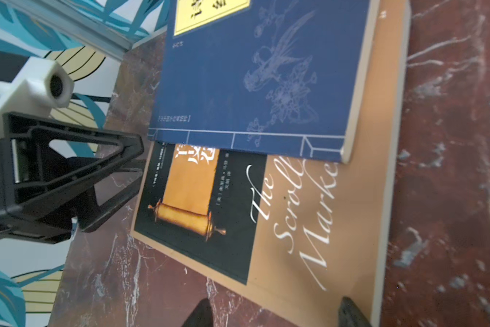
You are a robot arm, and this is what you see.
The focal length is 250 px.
distance gripper fingertips→the book located at (271, 29)? Answer in cm. 13.6 centimeters in a straight line.
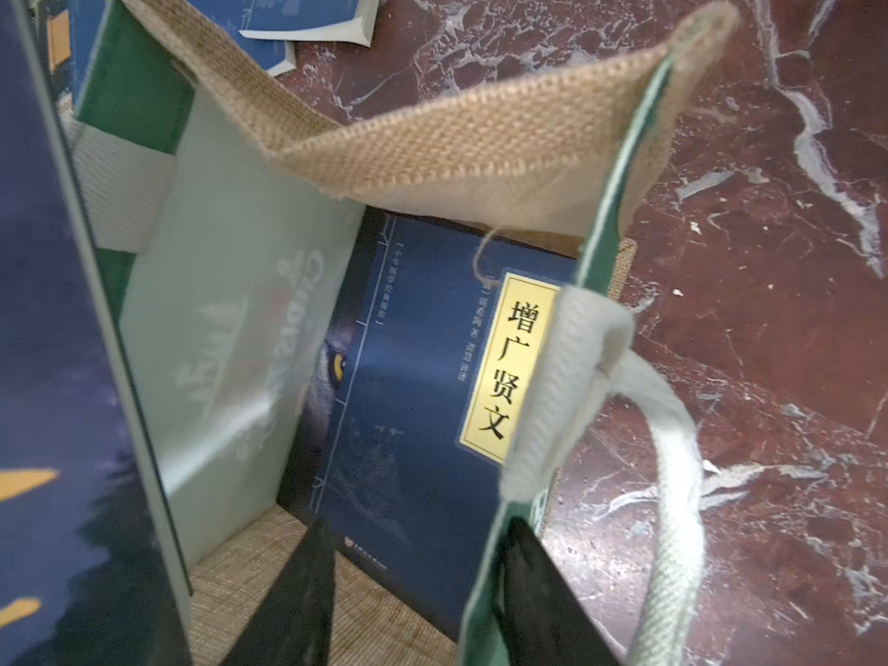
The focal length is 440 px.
distance gripper fingertips→the navy book located at (410, 414)? Answer in cm. 16.4 centimeters in a straight line.
